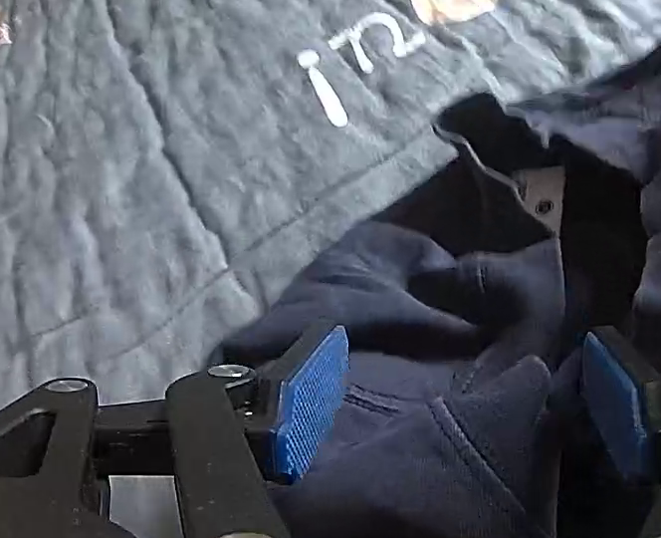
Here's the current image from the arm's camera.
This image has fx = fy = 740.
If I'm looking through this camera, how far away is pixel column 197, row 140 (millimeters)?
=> about 435 mm
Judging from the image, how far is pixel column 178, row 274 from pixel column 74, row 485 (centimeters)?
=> about 30.6 cm
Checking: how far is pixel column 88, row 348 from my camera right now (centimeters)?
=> about 37.2 cm
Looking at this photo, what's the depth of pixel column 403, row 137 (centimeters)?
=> about 37.5 cm
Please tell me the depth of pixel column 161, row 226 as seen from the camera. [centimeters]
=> about 40.5 cm
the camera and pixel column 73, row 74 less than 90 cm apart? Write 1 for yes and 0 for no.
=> 1
